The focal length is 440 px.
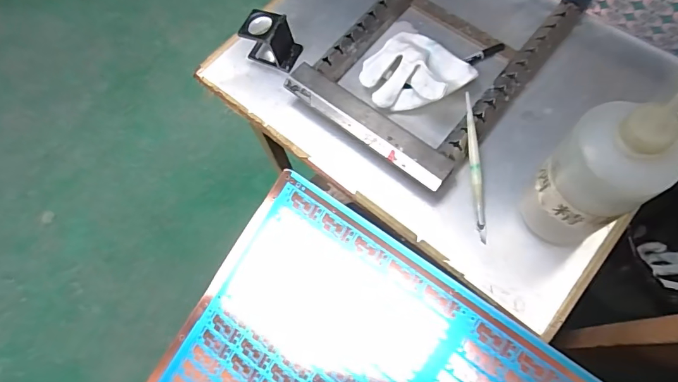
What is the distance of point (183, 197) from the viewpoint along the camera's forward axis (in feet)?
3.372

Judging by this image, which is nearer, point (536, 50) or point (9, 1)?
point (536, 50)

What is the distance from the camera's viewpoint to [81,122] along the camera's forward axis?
110.7cm

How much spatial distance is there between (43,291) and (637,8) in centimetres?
111.5

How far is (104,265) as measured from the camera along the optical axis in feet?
3.152

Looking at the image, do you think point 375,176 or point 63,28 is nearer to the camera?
point 375,176

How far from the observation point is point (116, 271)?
3.170 ft

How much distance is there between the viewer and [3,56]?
1175 mm

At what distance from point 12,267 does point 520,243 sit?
3.481 ft

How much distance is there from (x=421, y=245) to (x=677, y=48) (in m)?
0.317

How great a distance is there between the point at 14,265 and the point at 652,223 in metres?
1.320

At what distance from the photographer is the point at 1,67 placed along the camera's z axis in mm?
1163

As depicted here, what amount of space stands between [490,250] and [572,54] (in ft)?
0.816

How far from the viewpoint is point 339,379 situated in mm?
315

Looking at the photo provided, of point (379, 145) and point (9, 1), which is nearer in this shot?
point (379, 145)

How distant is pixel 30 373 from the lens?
89.7cm

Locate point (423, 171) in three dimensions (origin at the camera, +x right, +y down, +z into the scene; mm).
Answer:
(81, -19, 422)

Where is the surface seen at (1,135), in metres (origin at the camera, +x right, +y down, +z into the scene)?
(-0.857, -0.142, 1.117)

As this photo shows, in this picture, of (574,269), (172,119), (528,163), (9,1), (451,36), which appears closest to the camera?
(574,269)

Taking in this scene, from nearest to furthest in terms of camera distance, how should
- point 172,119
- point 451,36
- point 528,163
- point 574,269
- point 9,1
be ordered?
point 574,269 → point 528,163 → point 451,36 → point 172,119 → point 9,1

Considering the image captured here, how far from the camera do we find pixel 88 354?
3.011 feet

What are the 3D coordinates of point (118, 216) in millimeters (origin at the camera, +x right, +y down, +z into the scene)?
(-491, 57, 978)

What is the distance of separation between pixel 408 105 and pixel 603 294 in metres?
0.458
